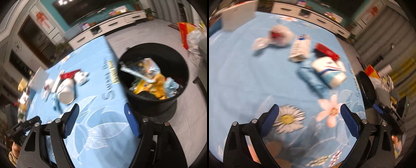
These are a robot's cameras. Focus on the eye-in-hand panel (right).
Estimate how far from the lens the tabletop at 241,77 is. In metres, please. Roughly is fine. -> Depth: 0.13 metres.
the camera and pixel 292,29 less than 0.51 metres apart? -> yes
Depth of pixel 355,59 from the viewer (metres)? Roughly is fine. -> Roughly 1.63 metres from the viewpoint.
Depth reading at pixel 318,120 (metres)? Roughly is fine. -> I'd say 0.16 metres.
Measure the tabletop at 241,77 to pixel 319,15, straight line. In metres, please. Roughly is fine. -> 1.88 metres
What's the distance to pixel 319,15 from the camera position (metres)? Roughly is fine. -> The depth is 1.25 metres.
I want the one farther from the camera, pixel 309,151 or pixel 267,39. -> Pixel 267,39 is further.
